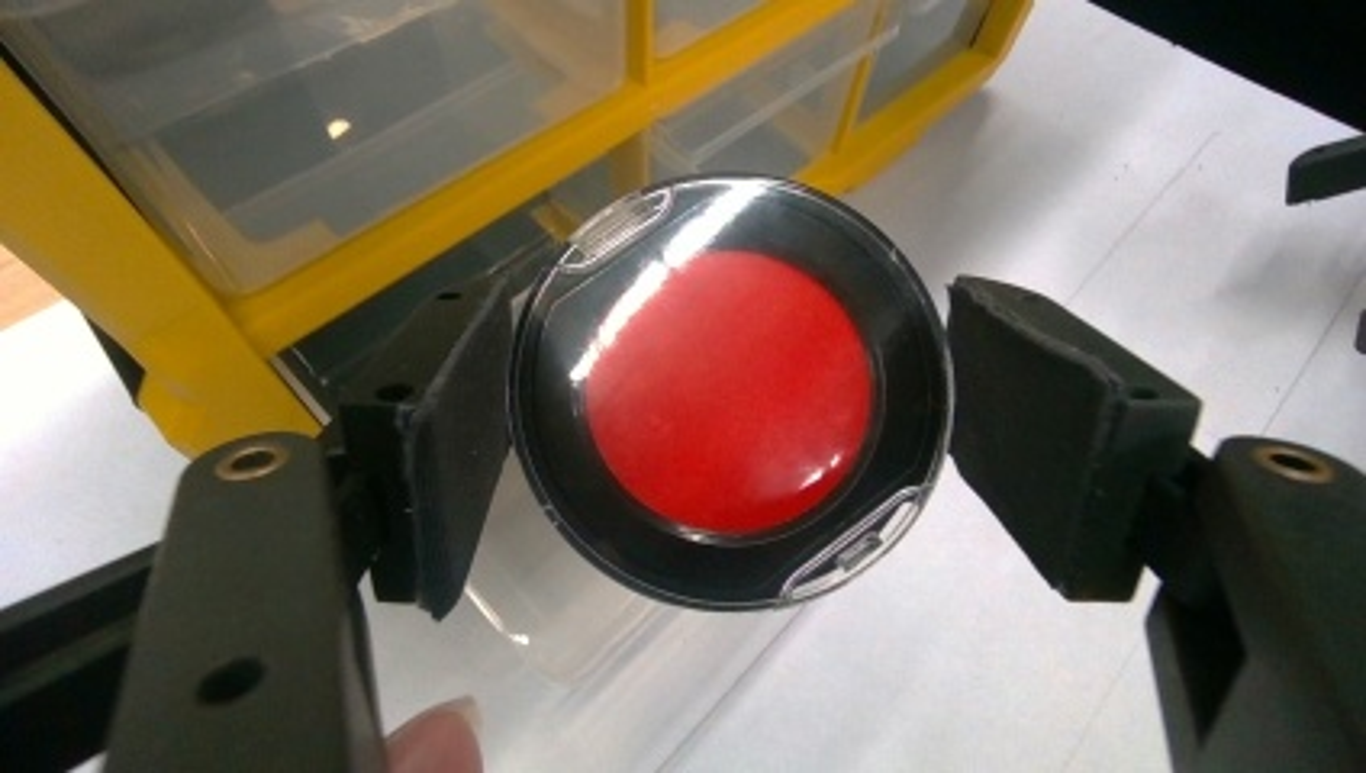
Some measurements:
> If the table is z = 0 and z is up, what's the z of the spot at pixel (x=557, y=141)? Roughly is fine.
Its height is 5 inches.
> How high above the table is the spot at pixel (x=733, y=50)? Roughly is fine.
It's 5 inches up.
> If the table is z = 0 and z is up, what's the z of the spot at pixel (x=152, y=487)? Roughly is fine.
It's 0 inches up.
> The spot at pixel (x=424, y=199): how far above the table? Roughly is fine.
It's 5 inches up.
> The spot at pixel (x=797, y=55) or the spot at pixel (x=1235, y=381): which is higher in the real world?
The spot at pixel (x=797, y=55) is higher.
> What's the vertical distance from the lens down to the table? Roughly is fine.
It's 10 inches up.
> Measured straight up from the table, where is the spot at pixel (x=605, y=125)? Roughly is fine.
Its height is 5 inches.
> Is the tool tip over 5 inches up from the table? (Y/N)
Y
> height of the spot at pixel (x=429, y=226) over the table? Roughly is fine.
Its height is 5 inches.
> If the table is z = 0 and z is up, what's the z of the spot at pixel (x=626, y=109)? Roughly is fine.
It's 5 inches up.
